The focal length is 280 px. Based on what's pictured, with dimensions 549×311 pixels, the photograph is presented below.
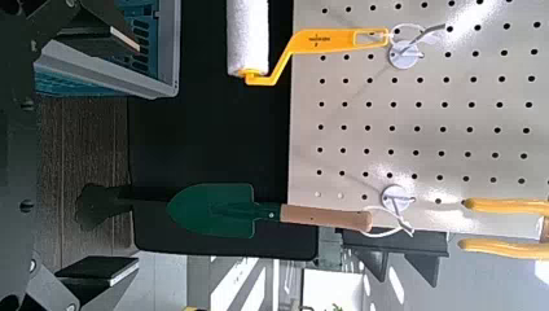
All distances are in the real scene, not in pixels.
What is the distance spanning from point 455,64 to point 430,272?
6.921 feet

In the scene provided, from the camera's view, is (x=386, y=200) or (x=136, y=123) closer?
(x=386, y=200)

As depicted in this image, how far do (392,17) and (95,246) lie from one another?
0.489 metres

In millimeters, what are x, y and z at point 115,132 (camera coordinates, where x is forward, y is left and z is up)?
(408, 234, 36)

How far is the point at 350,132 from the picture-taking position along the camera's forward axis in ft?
1.137

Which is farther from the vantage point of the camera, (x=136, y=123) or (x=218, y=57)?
(x=136, y=123)

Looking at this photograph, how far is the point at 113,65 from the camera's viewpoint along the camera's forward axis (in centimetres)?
19.7

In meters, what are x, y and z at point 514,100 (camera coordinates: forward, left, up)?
(0.311, -0.268, 0.064)

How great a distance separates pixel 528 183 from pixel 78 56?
442 millimetres

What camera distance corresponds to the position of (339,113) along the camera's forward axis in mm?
348

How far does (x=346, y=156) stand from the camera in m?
0.349

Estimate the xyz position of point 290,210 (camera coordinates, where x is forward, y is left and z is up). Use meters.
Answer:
(0.280, -0.015, -0.053)

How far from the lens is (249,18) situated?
0.262 metres

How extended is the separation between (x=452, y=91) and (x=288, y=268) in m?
2.650

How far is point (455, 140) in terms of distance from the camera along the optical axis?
0.325 m

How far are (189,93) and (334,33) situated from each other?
228mm

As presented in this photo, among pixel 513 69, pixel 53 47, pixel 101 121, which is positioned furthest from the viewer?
pixel 101 121

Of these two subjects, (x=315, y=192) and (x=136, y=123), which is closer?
(x=315, y=192)

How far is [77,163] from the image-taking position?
344mm

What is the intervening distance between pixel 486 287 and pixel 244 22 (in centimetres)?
242.5

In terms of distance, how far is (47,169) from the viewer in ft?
1.005

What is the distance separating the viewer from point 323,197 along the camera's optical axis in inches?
14.09

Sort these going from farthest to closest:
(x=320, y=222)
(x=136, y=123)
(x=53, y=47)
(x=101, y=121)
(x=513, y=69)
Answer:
(x=136, y=123) > (x=101, y=121) > (x=513, y=69) > (x=320, y=222) > (x=53, y=47)
